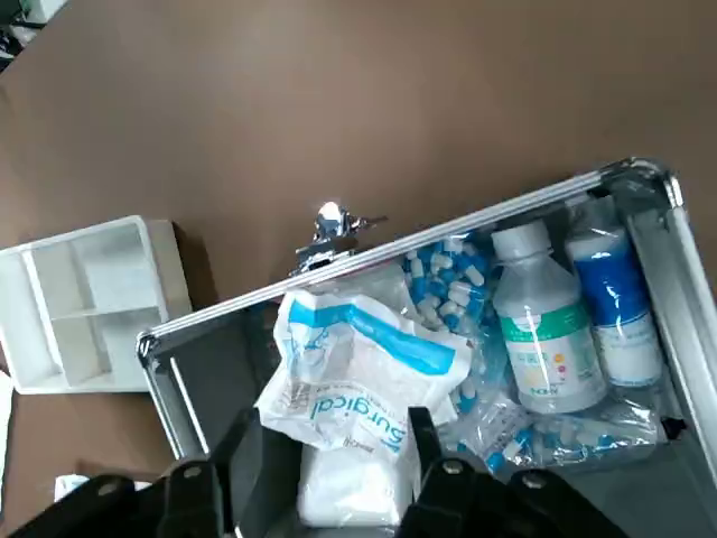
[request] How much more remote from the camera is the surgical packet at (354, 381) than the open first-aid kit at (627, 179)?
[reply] 3.0 inches
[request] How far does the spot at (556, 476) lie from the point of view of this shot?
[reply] 3.9 inches
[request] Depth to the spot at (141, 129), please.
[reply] 14.2 inches
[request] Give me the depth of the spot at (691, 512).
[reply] 9.9 inches
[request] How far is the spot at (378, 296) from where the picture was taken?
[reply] 9.0 inches
